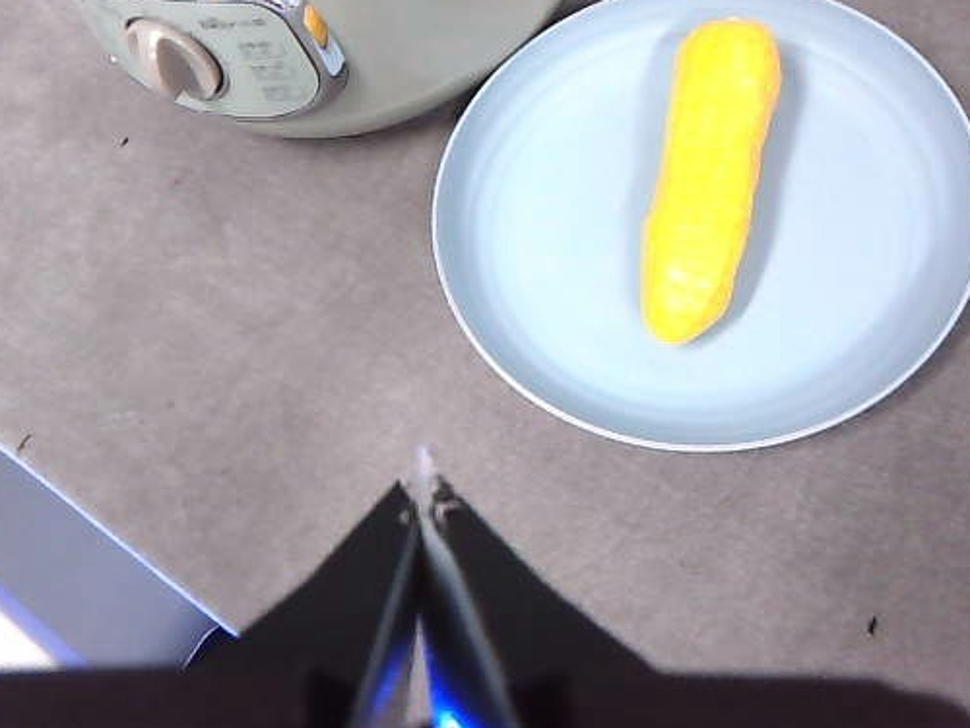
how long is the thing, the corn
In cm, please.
13 centimetres

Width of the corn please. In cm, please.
4 centimetres

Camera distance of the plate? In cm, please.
32 centimetres

